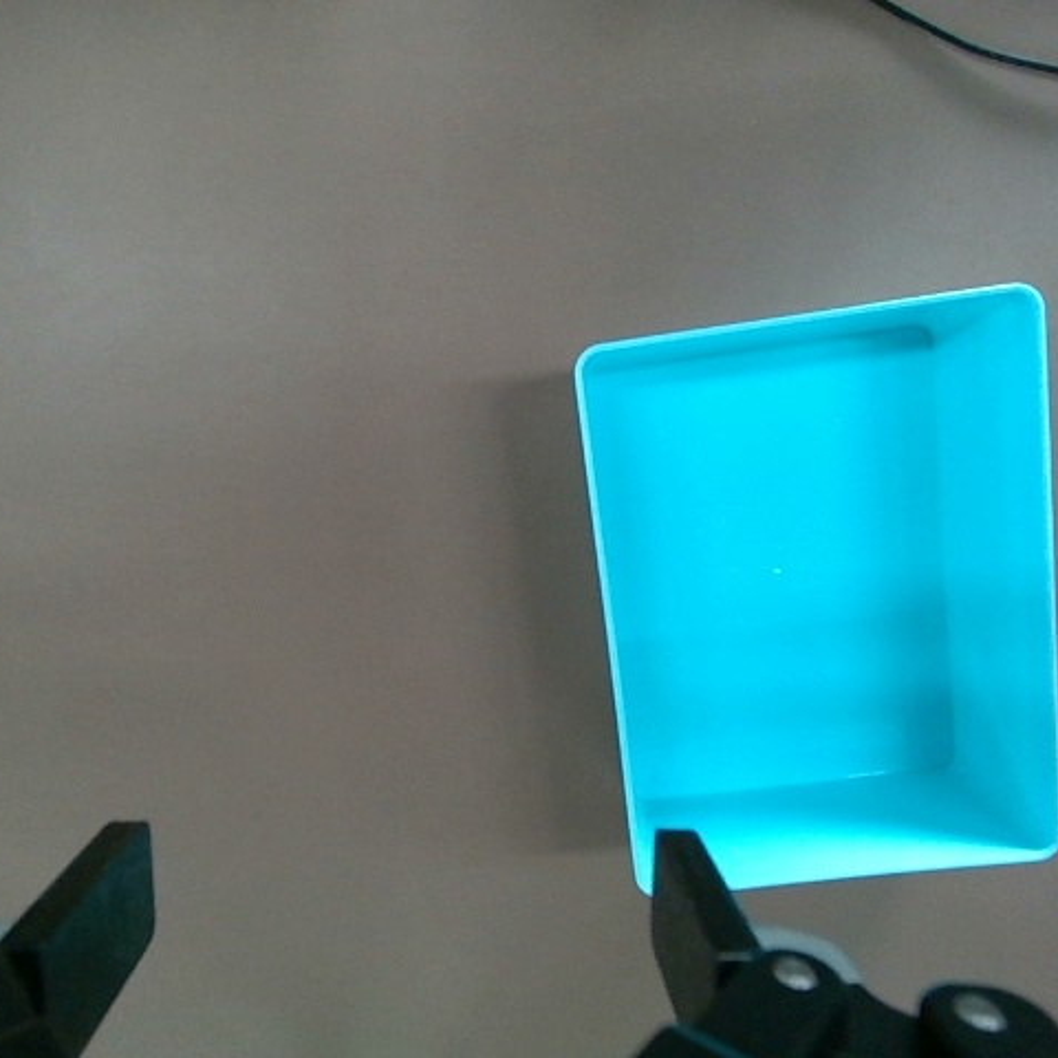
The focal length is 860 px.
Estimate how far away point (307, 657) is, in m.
0.592
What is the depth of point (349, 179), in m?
0.539
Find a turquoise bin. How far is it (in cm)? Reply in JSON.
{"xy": [821, 494], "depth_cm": 55.6}
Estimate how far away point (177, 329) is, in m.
0.560
